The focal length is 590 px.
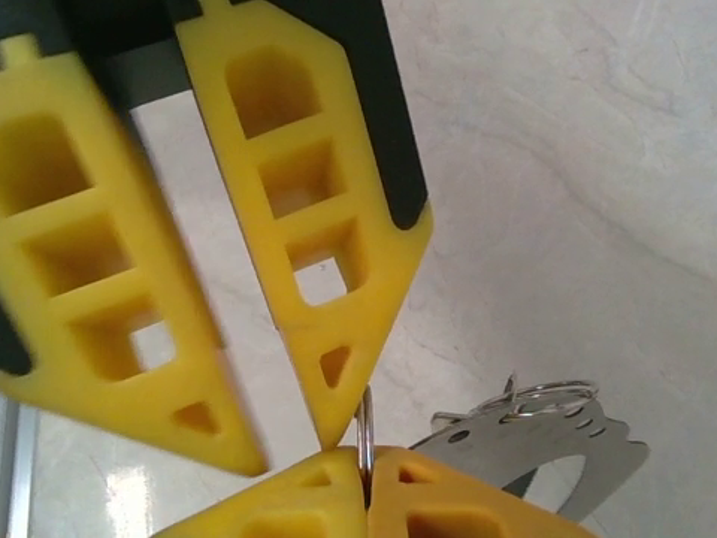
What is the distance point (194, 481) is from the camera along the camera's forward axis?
29.3cm

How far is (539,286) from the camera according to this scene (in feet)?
1.155

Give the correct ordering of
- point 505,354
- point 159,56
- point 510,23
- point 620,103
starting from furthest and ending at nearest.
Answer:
point 510,23 > point 620,103 > point 505,354 > point 159,56

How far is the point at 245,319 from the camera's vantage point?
35.1 centimetres

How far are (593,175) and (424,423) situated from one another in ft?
0.715

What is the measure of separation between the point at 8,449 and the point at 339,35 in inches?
12.79

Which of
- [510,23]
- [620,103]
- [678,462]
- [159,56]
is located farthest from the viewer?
[510,23]

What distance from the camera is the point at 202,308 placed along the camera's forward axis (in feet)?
0.268

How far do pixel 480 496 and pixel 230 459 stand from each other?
35mm

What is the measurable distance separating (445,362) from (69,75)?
28.0 centimetres

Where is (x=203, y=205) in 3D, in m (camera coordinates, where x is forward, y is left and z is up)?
(0.413, 0.109, 0.045)

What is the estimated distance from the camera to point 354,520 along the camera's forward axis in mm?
69

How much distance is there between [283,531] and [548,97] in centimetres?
45.2

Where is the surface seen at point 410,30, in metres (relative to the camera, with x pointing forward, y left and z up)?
(0.533, -0.047, 0.218)

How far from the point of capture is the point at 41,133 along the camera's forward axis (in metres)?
0.070

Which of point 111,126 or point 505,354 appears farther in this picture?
point 505,354

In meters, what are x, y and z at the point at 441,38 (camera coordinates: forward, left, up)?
(0.522, -0.074, 0.207)

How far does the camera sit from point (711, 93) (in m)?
0.450

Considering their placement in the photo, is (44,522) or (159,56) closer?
(159,56)

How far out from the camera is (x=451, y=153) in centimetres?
42.9

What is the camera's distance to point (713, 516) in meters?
0.268

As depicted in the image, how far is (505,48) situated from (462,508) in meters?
0.500

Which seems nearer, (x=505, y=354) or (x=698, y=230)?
(x=505, y=354)
